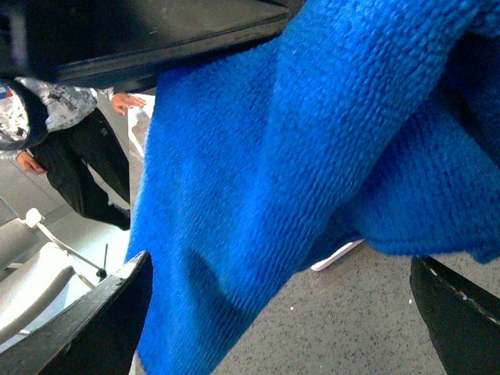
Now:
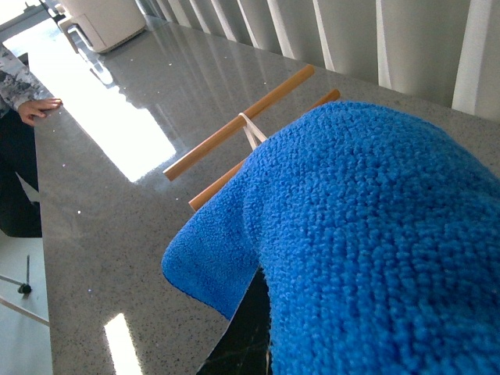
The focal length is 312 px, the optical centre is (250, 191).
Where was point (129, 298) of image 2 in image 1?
hidden
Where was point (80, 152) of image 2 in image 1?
hidden
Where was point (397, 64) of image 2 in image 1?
out of view
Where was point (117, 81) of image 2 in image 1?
hidden
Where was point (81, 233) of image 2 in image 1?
hidden
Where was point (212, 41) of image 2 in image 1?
hidden
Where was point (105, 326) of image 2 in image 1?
hidden
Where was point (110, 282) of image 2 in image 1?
hidden
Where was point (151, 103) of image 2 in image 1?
hidden
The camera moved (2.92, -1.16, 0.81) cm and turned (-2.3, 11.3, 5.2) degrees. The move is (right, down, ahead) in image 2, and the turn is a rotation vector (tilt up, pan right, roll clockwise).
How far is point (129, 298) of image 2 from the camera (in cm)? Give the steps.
In image 1: hidden, so can't triangulate
Estimated depth ≈ 44.2 cm
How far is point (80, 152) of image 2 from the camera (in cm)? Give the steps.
In image 1: hidden, so can't triangulate
Estimated depth ≈ 83.3 cm
